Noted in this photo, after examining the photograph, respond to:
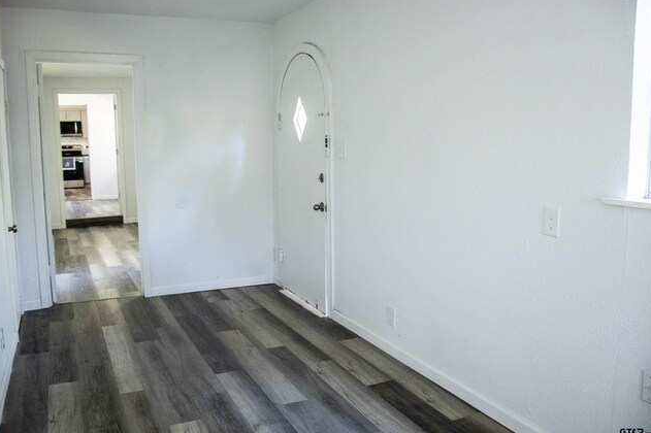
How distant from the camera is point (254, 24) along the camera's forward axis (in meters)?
5.35

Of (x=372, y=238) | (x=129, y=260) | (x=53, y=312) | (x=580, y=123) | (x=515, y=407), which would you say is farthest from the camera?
(x=129, y=260)

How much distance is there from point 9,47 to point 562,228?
4325mm

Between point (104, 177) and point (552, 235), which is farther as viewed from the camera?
point (104, 177)

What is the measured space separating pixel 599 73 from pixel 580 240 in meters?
0.65

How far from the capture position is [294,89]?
496 cm

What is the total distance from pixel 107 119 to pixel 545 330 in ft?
41.6

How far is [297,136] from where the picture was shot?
4.95 metres

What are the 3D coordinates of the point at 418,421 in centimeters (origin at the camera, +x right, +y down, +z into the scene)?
(46, 101, 290)

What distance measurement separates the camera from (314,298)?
4849mm

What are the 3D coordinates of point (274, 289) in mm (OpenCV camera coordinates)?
(-471, 677, 5500)

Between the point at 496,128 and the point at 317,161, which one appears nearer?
the point at 496,128

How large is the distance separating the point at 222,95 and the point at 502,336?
3508 millimetres

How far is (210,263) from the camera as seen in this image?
5.51 m

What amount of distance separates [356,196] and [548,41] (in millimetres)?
1892

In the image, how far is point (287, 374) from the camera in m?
3.52

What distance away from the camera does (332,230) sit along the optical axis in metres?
4.47

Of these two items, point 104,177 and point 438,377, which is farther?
point 104,177

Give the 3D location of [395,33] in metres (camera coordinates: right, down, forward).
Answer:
(0.42, -1.10, 3.54)

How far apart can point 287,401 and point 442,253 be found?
45.7 inches

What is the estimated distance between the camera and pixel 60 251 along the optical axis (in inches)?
298

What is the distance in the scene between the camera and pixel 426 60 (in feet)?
10.7

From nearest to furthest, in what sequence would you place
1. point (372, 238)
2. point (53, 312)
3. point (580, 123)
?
1. point (580, 123)
2. point (372, 238)
3. point (53, 312)
